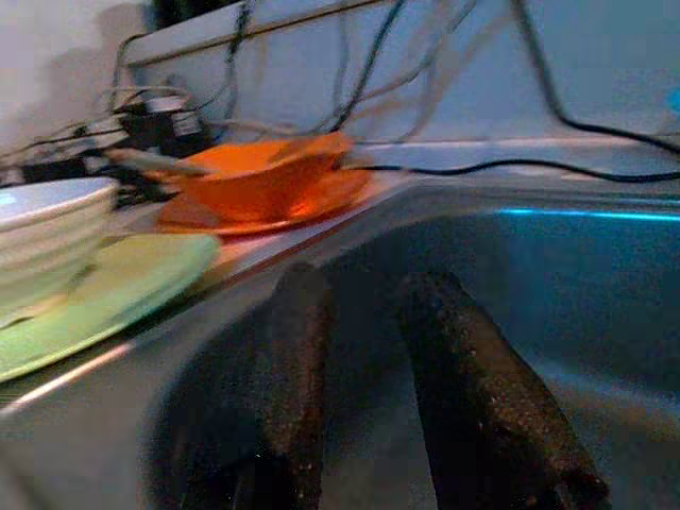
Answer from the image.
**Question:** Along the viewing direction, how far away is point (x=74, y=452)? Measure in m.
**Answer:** approx. 0.156 metres

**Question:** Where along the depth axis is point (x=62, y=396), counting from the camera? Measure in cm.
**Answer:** approx. 18.8 centimetres

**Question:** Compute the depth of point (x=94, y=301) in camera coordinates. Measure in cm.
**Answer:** approx. 26.1 centimetres

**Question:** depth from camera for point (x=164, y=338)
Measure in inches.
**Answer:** approx. 8.9 inches

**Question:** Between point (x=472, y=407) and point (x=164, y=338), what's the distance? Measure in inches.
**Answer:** approx. 7.8 inches

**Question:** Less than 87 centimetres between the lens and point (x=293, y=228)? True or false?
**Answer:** true

